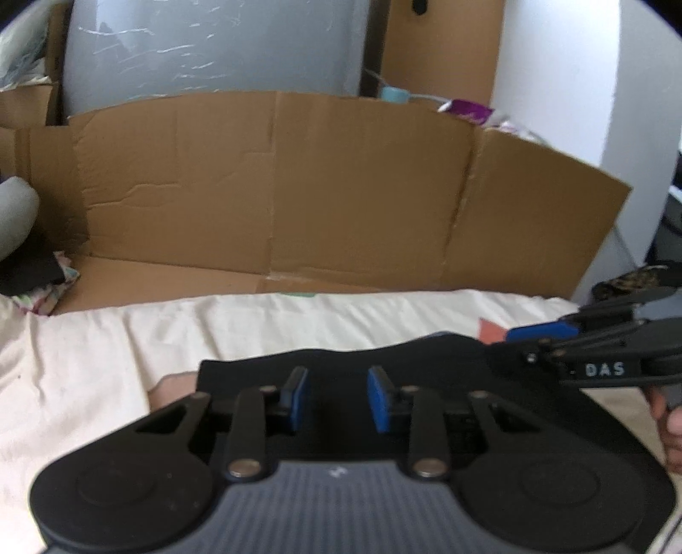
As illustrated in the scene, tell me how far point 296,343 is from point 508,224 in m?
0.263

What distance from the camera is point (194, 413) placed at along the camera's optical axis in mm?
79

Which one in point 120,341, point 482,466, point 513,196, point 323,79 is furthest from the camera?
point 323,79

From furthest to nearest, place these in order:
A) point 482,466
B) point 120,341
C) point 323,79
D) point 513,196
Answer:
point 323,79 → point 513,196 → point 120,341 → point 482,466

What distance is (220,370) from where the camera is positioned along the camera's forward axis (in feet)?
0.627

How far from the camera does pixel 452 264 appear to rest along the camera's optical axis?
0.346 meters

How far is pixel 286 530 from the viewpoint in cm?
4.0

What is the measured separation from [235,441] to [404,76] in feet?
2.348

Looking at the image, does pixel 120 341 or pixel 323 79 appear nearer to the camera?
pixel 120 341

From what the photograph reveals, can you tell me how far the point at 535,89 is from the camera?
435mm

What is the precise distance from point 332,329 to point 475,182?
20.8 centimetres

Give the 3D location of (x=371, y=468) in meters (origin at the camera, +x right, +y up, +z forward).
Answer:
(0.007, -0.035, 0.057)

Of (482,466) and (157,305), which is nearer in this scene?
(482,466)

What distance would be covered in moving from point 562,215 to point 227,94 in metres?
0.398

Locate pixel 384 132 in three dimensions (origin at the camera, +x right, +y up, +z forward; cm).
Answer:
(4.7, 15.7, 27.4)

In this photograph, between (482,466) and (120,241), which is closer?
(482,466)

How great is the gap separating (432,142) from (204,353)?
280mm

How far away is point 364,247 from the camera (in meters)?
0.345

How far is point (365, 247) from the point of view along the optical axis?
1.132ft

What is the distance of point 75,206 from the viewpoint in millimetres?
301

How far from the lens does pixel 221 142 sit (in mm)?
277

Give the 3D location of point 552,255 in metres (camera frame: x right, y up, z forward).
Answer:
(0.278, 0.052, 0.335)

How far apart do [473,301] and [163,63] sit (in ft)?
1.775
